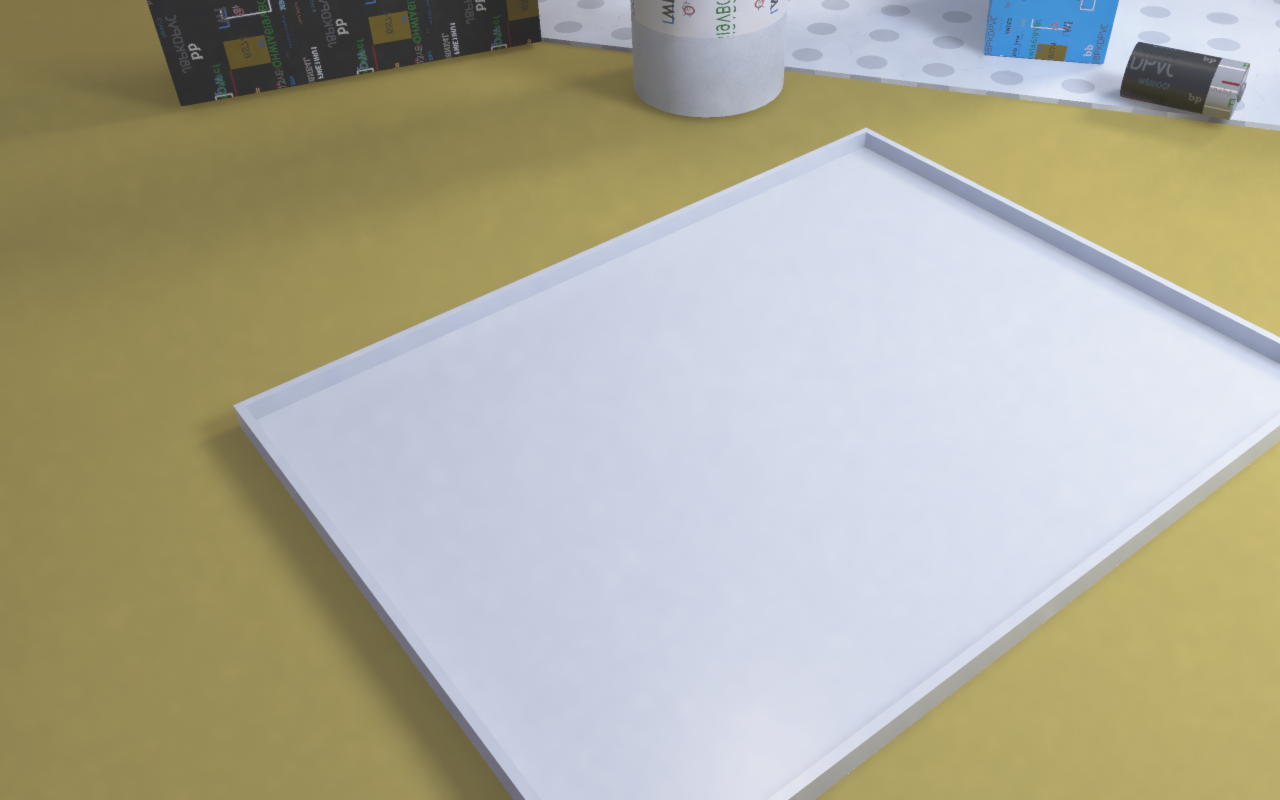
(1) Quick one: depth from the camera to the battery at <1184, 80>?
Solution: Approx. 52.9 centimeters
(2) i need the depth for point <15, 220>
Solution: Approx. 51.3 centimeters
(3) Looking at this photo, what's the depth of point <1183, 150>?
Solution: Approx. 52.3 centimeters
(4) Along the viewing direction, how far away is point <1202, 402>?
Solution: Approx. 39.1 centimeters
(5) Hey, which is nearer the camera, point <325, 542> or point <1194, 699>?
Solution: Point <1194, 699>
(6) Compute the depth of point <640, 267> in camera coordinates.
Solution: Approx. 46.3 centimeters
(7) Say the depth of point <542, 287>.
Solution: Approx. 45.2 centimeters
